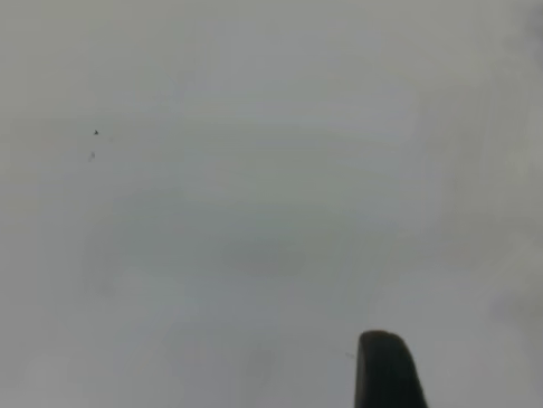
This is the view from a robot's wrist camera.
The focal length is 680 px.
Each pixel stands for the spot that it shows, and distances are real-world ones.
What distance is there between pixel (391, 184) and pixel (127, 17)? They're about 26.8 centimetres apart.
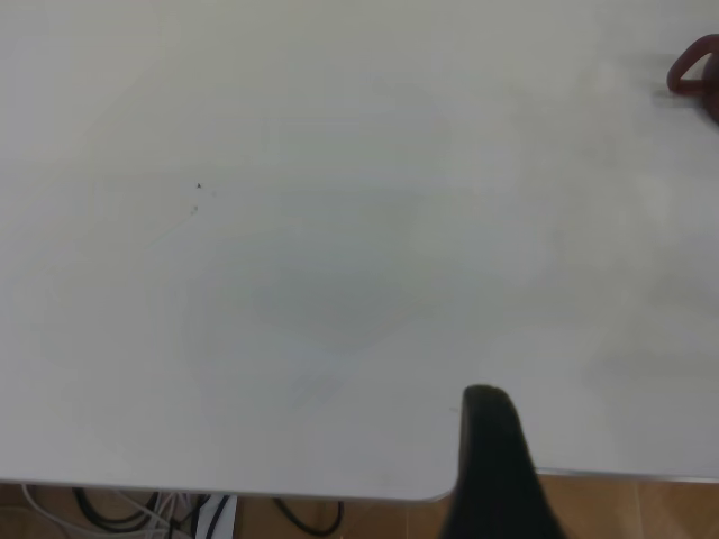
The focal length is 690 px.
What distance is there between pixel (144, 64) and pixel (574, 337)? They're about 41.7 centimetres apart.
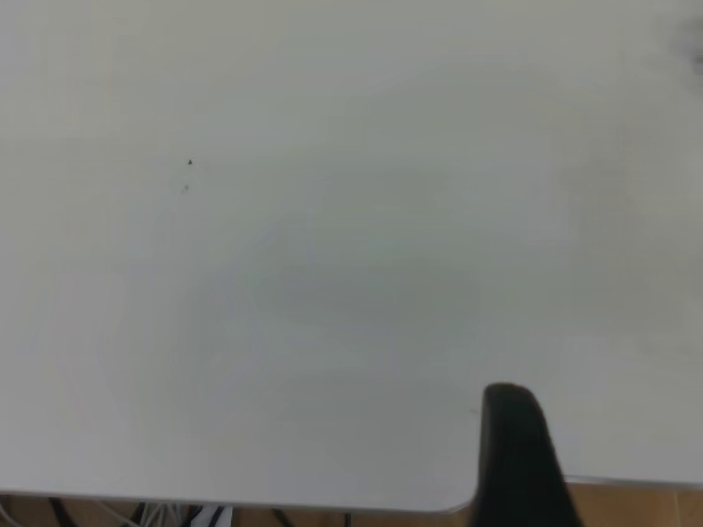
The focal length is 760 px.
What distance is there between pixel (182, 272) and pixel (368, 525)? They're about 88.2 centimetres apart.
